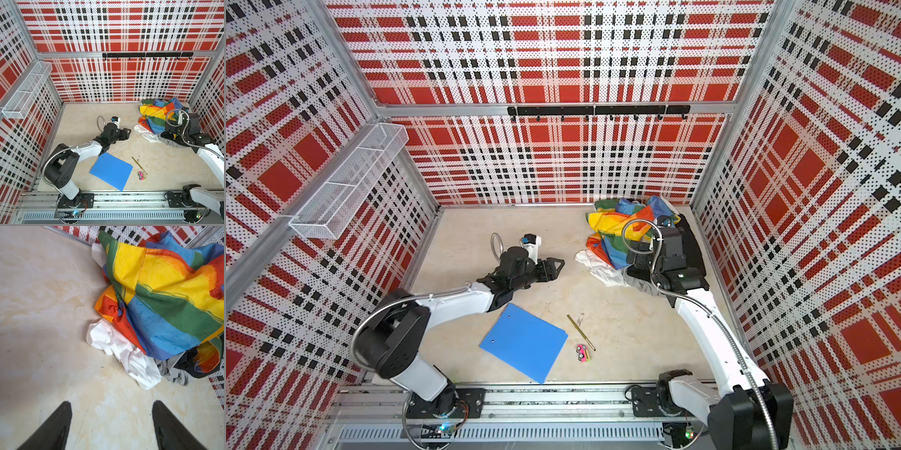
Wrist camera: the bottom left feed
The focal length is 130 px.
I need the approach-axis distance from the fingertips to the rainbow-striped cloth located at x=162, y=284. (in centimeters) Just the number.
19.3
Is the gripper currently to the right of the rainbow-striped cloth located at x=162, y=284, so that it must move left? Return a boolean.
False
